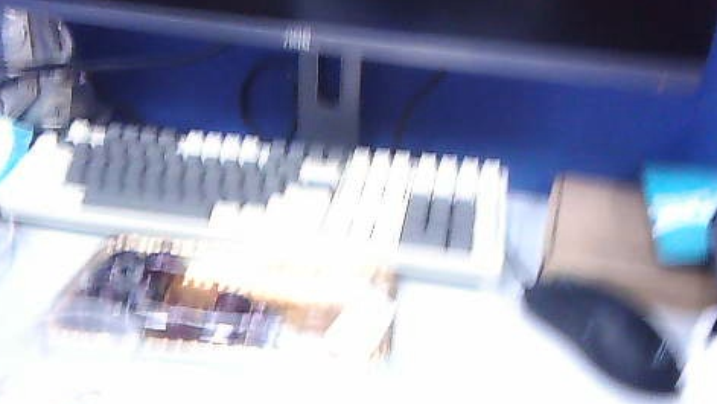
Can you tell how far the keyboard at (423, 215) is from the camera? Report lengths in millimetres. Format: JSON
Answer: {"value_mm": 593}
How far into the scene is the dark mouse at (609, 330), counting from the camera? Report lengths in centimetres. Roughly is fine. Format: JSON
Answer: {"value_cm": 47}
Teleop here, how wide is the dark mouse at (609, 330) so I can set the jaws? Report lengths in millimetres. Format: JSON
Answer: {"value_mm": 45}
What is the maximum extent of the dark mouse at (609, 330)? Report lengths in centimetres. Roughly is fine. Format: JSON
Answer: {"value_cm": 11}
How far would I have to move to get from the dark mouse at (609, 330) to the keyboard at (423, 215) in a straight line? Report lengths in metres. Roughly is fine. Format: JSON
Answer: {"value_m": 0.18}
